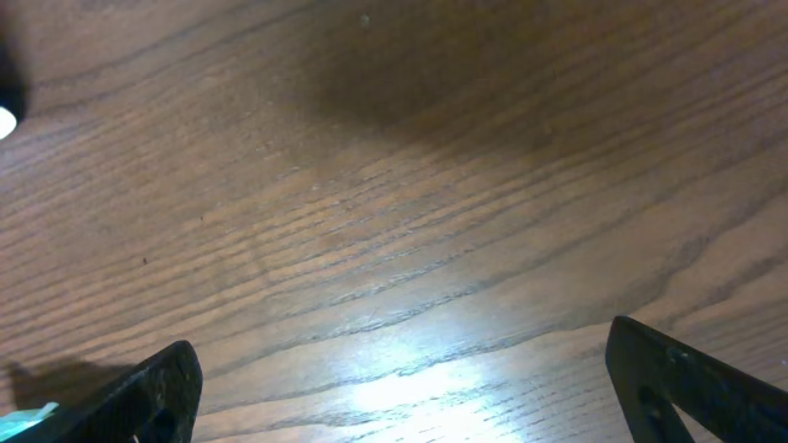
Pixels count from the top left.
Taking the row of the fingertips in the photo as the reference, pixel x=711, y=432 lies below it.
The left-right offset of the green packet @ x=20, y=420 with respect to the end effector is 178 millimetres to the left.
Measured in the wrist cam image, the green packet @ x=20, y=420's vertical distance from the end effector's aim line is 96 millimetres down.
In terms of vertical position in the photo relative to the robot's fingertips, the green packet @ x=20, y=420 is further down.
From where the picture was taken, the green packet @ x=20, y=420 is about 191 millimetres away.
